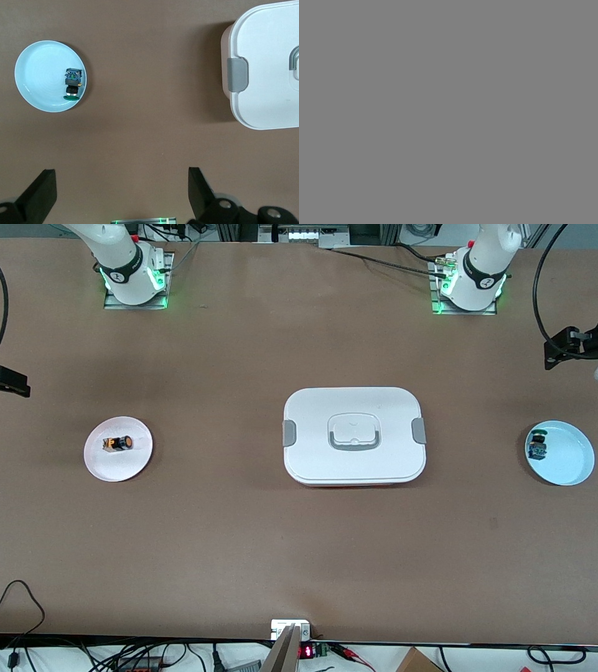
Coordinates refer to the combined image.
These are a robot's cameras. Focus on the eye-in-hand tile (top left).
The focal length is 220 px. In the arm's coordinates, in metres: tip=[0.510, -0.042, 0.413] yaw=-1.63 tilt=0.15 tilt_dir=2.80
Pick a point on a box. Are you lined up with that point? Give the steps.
Box: at (274, 62)
Spot straight below the gripper: (140, 74)
Error right in the picture ≈ 0.252 m
Error up in the picture ≈ 0.045 m
Picture right, in the arm's axes = (cos(yaw), sin(yaw)) = (cos(-1.63), sin(-1.63)) = (-0.059, -0.998)
Picture up, in the arm's axes = (-sin(yaw), cos(yaw)) = (0.998, -0.059)
Move = error right · picture right + error up · picture up = 0.252 · (-0.059, -0.998) + 0.045 · (0.998, -0.059) = (0.030, -0.254) m
New position = tip + move = (0.510, -0.042) + (0.030, -0.254) = (0.540, -0.296) m
Length of the move = √(0.030² + (-0.254)²) = 0.256 m
Lined up (within 0.02 m)? 0.256 ≥ 0.02, so no
